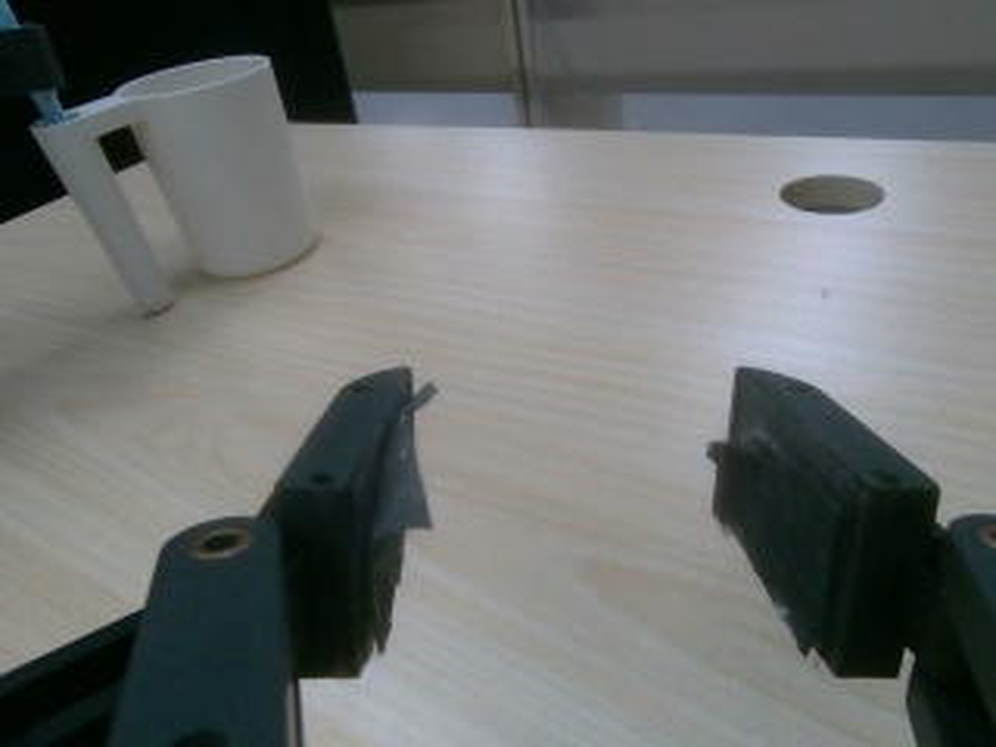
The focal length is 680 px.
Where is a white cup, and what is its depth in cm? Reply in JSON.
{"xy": [200, 113], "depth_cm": 31.1}
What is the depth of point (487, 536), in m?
0.201
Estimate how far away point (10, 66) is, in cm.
26.3
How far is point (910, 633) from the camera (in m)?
0.071
